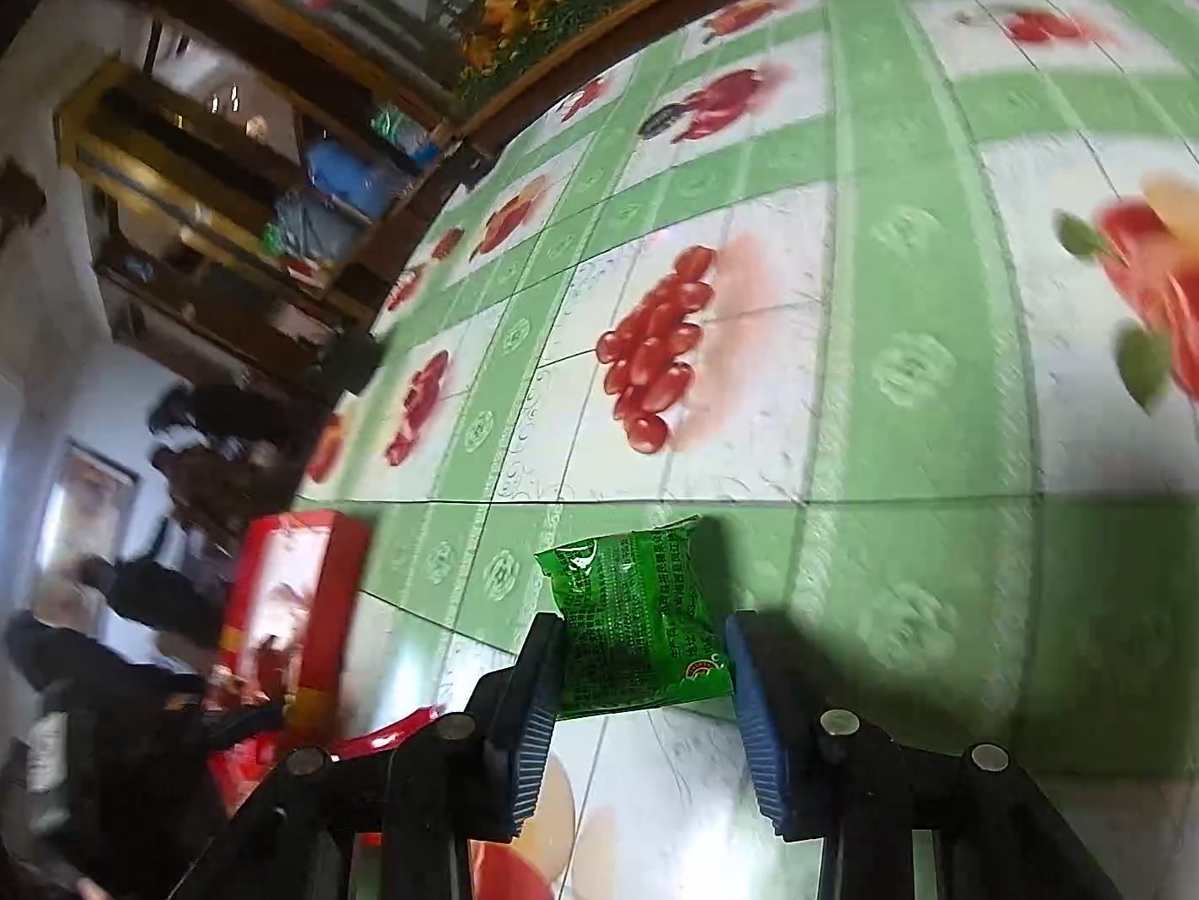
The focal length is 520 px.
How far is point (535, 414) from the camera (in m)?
0.22
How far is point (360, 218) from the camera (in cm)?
142.8
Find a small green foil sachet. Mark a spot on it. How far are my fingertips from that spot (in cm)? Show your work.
Where the fingertips would meet: pixel (646, 637), depth ≈ 12.9 cm
Small green foil sachet: pixel (645, 645), depth ≈ 11.3 cm
Forward = object depth - fingertip depth = 11.3 - 12.9 = -1.6 cm
Right of the fingertips ≈ 0.0 cm
Down from the fingertips ≈ -0.3 cm
Total distance = √(forward² + right² + down²) = √((-1.6)² + 0.0² + (-0.3)²) = 1.6 cm
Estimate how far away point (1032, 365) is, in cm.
9.9
